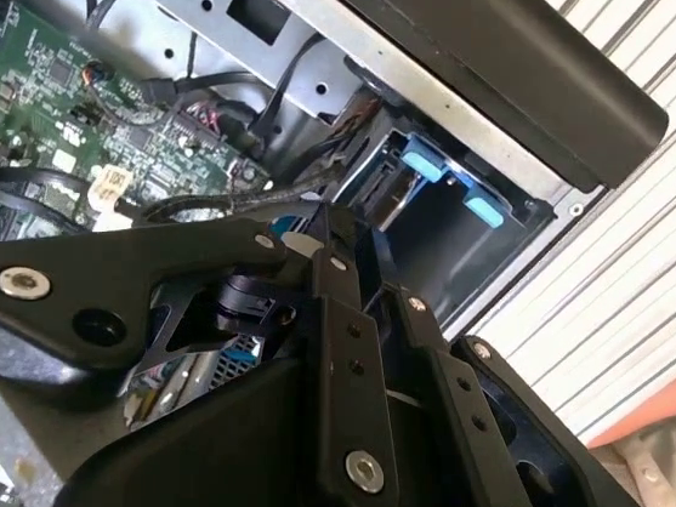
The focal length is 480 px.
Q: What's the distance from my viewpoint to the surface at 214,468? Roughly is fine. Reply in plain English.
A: It's 6 centimetres away.
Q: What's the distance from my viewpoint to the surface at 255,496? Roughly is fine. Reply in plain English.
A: It's 6 centimetres away.
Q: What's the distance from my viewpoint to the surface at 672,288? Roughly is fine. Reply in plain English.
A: It's 38 centimetres away.
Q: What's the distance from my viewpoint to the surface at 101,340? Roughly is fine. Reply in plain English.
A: It's 7 centimetres away.
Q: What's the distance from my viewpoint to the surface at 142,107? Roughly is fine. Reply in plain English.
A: It's 31 centimetres away.
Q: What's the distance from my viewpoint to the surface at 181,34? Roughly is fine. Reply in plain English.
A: It's 30 centimetres away.
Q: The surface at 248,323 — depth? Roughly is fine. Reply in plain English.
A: Approximately 11 centimetres.
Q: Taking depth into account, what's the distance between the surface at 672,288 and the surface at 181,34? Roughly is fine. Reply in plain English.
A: Around 41 centimetres, point to point.
